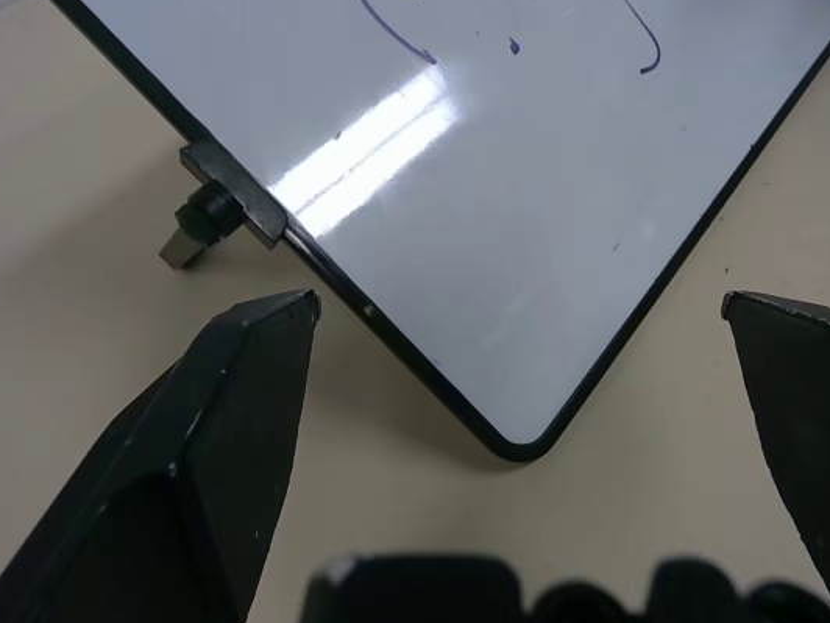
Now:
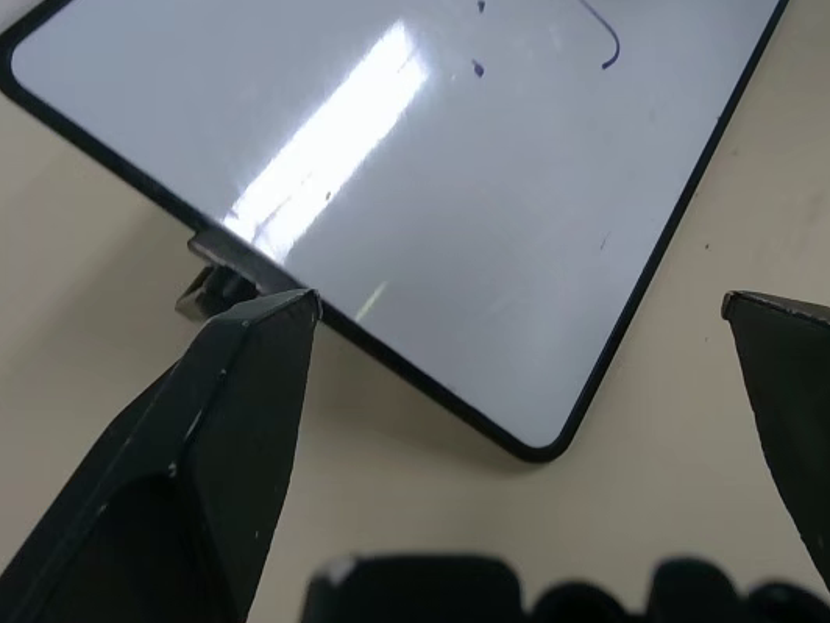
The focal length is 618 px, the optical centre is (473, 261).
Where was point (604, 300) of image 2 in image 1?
[611, 303]
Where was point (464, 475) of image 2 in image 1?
[432, 469]
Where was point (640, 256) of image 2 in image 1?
[654, 266]
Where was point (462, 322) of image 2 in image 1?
[458, 295]
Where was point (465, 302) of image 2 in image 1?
[465, 275]
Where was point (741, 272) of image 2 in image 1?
hidden
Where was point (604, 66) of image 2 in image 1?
[642, 71]
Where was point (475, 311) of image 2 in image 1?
[473, 287]
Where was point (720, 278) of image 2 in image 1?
hidden
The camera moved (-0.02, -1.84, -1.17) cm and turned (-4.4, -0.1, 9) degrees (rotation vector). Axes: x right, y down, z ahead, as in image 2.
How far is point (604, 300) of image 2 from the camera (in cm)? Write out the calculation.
Match in image 1: (611, 303)
Lens distortion: small
With the camera's turn undone = (611, 303) rotated by (4.4, 0.1, -9) degrees = (613, 234)
Parallax in y = 234 - 300 = -66 px
Pixels from centre = 234 - 261 = -27 px
Depth = (focal length · move down - pixels from centre · move ahead) / parallax = (618 · (-1.84) - (-27) · (-1.17)) / (-66) = (-1137.12 - 31.59) / (-66) = -1168.71 / (-66) = 17.7 cm
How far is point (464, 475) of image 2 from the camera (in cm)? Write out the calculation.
Match in image 1: (432, 469)
Lens distortion: small
With the camera's turn undone = (432, 469) rotated by (4.4, 0.1, -9) degrees = (463, 421)
Parallax in y = 421 - 475 = -54 px
Pixels from centre = 421 - 261 = 160 px
Depth = (focal length · move down - pixels from centre · move ahead) / parallax = (618 · (-1.84) - 160 · (-1.17)) / (-54) = (-1137.12 - (-187.2)) / (-54) = -949.92 / (-54) = 17.6 cm
